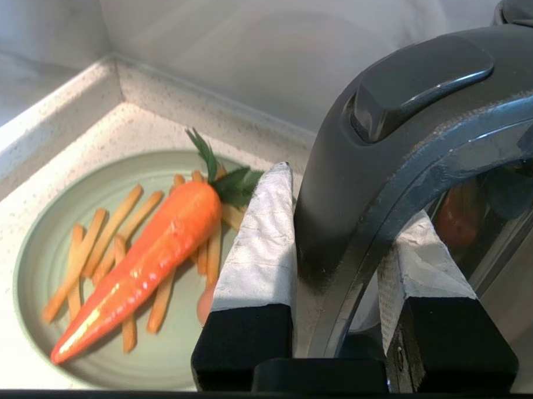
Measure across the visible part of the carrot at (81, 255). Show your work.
Real size: about 9.3 cm
Endpoints: (46, 322), (105, 210)
Size in pixels = sqrt((105 - 46)^2 + (322 - 210)^2) = 127 px
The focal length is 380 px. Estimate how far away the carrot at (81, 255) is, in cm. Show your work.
Depth = focal length * real size / size in pixels = 380 * 9.3 / 127 = 27.8 cm
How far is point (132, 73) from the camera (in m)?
0.377
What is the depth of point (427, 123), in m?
0.086
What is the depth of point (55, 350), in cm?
22.4
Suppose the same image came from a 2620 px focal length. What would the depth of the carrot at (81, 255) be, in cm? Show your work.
Depth = focal length * real size / size in pixels = 2620 * 9.3 / 127 = 191.9 cm
